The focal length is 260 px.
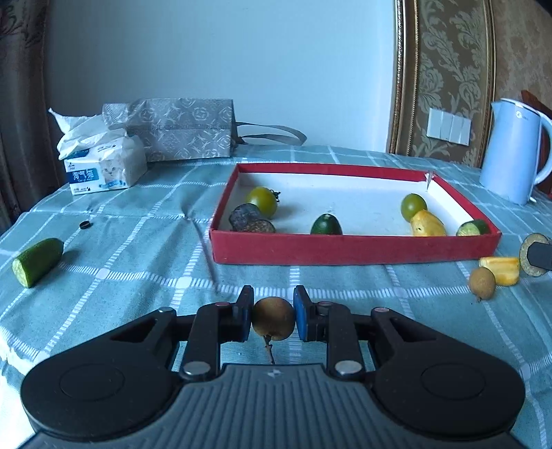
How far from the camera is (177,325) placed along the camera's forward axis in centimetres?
8.8

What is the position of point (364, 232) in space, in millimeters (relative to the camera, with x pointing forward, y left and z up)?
(270, -99, -3)

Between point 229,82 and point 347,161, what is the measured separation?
1.441 ft

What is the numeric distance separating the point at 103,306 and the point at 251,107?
2.248 ft

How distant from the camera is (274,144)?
0.60 meters

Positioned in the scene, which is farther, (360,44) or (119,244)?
(360,44)

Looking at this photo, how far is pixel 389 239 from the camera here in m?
0.20

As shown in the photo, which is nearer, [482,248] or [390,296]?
[390,296]

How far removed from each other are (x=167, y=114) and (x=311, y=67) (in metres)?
0.44

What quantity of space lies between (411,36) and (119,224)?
0.81 metres

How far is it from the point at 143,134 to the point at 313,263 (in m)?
0.43

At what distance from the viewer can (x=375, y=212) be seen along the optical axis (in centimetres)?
31.0

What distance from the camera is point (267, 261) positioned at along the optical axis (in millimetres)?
219

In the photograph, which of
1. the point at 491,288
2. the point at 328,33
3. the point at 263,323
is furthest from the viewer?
the point at 328,33

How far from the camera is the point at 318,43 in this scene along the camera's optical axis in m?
0.59

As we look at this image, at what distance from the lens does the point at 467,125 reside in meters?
0.60

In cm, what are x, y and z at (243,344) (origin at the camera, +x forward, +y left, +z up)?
(15.3, 1.9, -7.3)

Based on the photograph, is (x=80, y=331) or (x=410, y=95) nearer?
(x=80, y=331)

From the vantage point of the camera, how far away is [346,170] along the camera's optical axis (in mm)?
371

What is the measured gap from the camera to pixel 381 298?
190 millimetres

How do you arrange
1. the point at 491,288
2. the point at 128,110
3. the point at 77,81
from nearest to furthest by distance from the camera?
1. the point at 491,288
2. the point at 128,110
3. the point at 77,81

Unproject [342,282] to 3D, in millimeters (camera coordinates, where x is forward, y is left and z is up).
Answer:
(208, -57, -43)

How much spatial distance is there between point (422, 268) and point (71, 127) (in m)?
0.54
